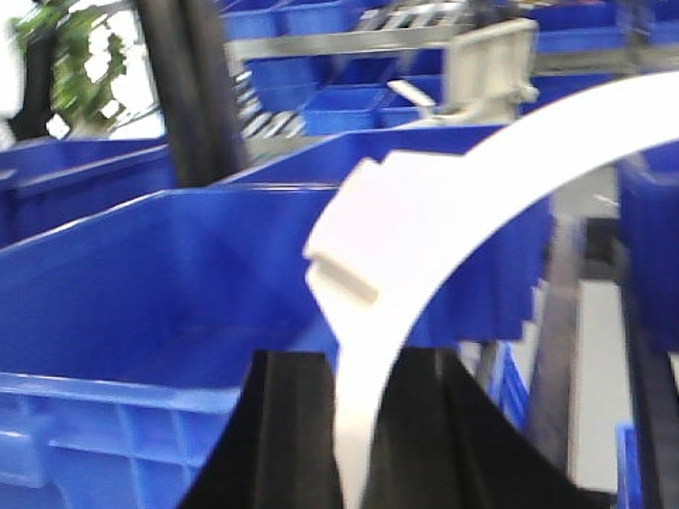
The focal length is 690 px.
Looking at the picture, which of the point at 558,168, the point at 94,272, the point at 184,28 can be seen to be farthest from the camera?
the point at 184,28

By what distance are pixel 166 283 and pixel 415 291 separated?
650 millimetres

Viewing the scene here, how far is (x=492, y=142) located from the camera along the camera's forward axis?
0.116 metres

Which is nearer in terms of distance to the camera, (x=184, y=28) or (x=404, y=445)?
(x=404, y=445)

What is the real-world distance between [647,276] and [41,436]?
532 millimetres

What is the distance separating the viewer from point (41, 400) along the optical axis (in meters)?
0.320

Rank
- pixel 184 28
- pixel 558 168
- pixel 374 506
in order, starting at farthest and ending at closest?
pixel 184 28
pixel 558 168
pixel 374 506

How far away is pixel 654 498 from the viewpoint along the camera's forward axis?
496mm

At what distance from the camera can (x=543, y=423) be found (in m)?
0.541

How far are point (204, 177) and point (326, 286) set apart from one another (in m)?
0.868

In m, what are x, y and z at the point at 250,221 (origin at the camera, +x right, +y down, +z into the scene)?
(-0.091, -0.034, 0.713)

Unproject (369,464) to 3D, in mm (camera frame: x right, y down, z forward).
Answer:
(4, 29, 97)

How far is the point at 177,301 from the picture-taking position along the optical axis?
2.467 feet

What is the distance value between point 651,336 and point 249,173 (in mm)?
474

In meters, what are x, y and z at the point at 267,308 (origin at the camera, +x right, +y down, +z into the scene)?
(-0.075, 0.057, 0.731)

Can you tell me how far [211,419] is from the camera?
11.40 inches

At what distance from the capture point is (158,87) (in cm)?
88.9

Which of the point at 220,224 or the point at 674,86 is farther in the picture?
the point at 220,224

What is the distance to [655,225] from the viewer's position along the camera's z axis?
24.15 inches

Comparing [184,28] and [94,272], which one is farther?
[184,28]

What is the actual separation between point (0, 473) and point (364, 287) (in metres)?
0.275

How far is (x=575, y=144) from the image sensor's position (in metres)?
0.113

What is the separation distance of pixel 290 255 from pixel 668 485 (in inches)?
15.19
